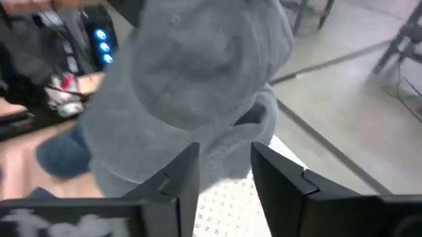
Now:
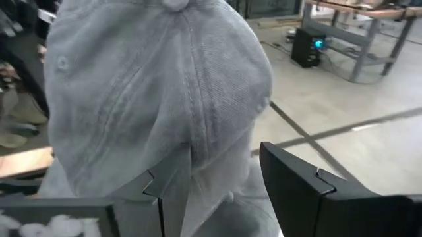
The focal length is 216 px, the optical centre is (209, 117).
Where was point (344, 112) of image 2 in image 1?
[289, 62]
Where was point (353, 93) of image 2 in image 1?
[296, 44]
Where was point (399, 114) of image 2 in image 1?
[331, 62]
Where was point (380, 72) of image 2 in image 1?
[317, 25]
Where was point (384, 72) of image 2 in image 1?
[320, 24]
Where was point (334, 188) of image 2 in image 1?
on the gripper
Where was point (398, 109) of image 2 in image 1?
[331, 57]
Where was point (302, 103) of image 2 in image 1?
hidden
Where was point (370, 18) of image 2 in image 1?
out of view
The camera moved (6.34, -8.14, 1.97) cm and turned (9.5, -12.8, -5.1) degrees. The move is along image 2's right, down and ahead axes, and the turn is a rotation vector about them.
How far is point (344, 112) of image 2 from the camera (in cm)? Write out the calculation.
In image 1: (289, 62)
Lens distortion: small
With the camera's turn undone = (289, 62) rotated by (-9.5, 12.8, 5.1) degrees = (350, 105)
Disparity in y = 105 − 112 = -7 px, too small to triangulate
Estimated depth ≈ 228.6 cm
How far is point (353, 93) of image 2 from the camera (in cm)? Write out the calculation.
In image 1: (296, 44)
Lens distortion: small
With the camera's turn undone = (296, 44) rotated by (-9.5, 12.8, 5.1) degrees = (359, 86)
Disparity in y = 86 − 93 = -7 px, too small to triangulate
Estimated depth ≈ 258.3 cm
